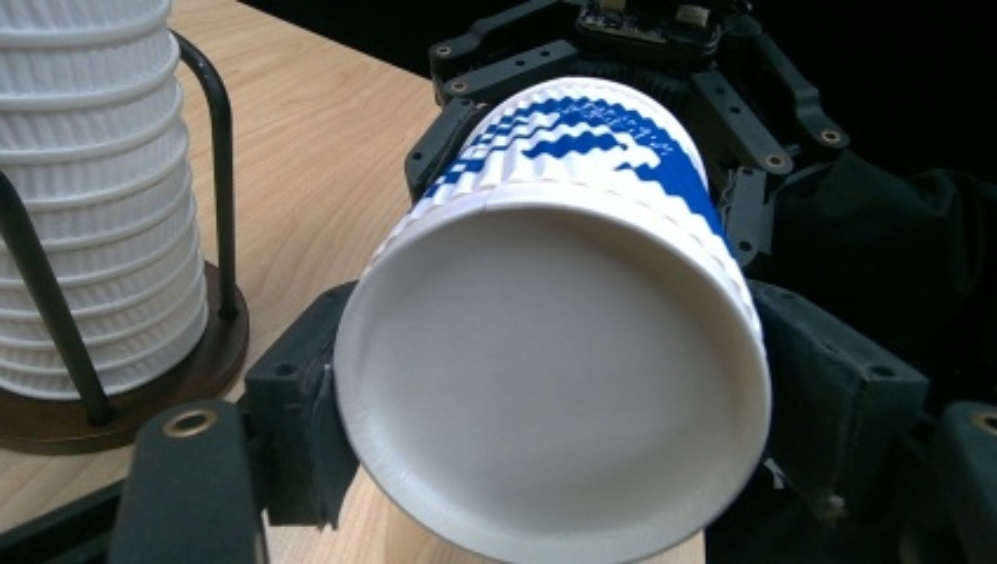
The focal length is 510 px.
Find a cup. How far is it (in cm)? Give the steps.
Pixel: (551, 370)
Endpoints: (342, 412), (737, 267)
Size in the image = √((737 − 342)² + (412 − 267)²) = 421 px
Actual size ≈ 5.9 cm
Depth = focal length × actual size ÷ size in the image = 510 × 5.9 ÷ 421 = 7.1 cm
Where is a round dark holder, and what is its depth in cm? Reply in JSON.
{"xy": [92, 424], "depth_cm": 18.7}
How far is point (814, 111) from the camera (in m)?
0.152
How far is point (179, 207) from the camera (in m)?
0.179
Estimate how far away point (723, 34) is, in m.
0.166
